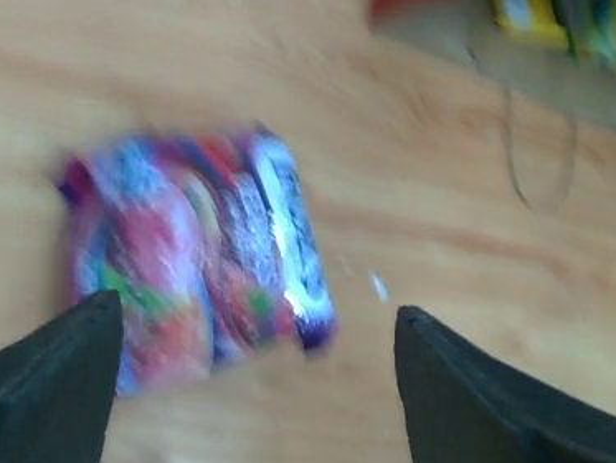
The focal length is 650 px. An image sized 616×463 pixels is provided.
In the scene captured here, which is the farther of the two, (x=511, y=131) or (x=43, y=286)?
(x=511, y=131)

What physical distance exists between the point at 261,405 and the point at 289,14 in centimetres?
24.6

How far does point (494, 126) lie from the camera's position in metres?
0.492

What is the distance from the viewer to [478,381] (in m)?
0.101

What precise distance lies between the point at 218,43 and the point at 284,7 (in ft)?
0.188

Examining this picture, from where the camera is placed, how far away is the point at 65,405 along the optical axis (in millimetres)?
110

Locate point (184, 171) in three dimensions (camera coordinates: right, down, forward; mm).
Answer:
(-62, -30, 320)

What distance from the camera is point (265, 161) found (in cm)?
34.2

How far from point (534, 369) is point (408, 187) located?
159 mm

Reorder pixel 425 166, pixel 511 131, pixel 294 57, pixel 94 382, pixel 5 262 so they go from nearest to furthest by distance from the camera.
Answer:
pixel 94 382, pixel 5 262, pixel 294 57, pixel 425 166, pixel 511 131

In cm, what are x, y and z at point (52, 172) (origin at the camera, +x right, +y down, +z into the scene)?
(-13.4, -3.1, 32.7)

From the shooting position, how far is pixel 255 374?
36.3cm

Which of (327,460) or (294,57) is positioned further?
(294,57)

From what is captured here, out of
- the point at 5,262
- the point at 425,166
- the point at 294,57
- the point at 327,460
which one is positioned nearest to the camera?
the point at 5,262

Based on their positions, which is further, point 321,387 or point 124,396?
point 321,387

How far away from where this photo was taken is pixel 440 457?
0.119 meters

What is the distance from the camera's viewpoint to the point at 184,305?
316 millimetres

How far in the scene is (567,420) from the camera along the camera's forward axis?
0.083 meters

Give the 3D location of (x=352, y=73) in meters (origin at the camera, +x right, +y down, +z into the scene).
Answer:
(0.029, -0.105, 0.435)

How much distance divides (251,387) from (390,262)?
0.125 meters

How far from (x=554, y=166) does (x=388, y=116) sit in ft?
0.515

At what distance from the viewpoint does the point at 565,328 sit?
0.490 m

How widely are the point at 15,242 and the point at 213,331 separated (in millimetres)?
109
